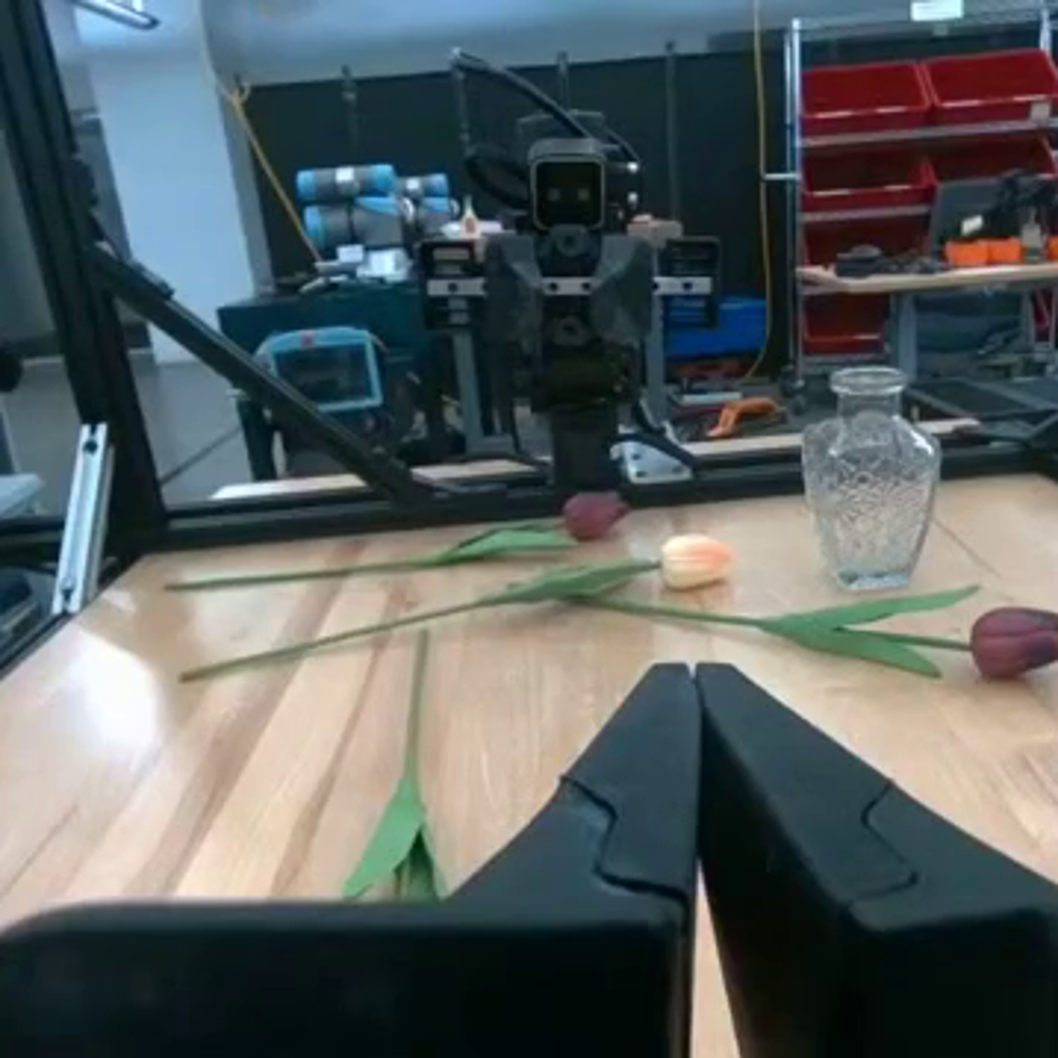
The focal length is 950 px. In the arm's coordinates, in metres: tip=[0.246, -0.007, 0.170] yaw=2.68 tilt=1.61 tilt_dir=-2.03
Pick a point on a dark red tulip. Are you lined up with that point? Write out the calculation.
Dark red tulip: pixel (1021, 640)
Where the gripper would land if lowered vertically: below the picture
Error right in the picture ≈ 0.174 m
Error up in the picture ≈ 0.318 m
Picture right, in the arm's axes = (cos(yaw), sin(yaw)) = (cos(2.68), sin(2.68)) = (-0.895, 0.445)
Picture up, in the arm's axes = (-sin(yaw), cos(yaw)) = (-0.445, -0.895)
Move = error right × picture right + error up × picture up = 0.174 × (-0.895, 0.445) + 0.318 × (-0.445, -0.895) = (-0.297, -0.207) m
Target = tip + move = (0.246, -0.007) + (-0.297, -0.207) = (-0.051, -0.214) m
Distance to move = √((-0.297)² + (-0.207)²) = 0.362 m
Lined up (within 0.02 m)? 0.362 ≥ 0.02, so no
